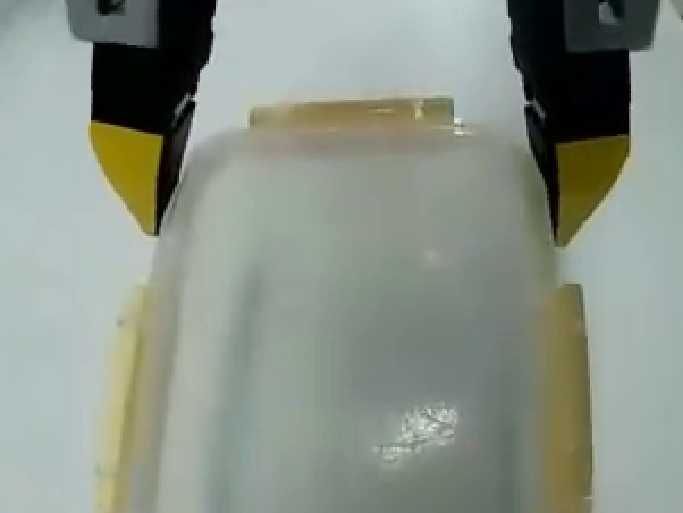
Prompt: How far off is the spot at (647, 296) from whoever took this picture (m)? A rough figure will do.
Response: 0.17 m.

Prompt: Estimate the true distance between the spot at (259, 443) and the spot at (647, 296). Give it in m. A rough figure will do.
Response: 0.16 m.

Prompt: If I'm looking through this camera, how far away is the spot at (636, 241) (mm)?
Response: 185 mm.

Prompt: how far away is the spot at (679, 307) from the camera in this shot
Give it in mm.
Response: 169 mm.

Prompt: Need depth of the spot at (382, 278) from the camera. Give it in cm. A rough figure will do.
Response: 15 cm.

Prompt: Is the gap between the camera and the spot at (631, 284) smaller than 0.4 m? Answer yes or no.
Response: Yes.

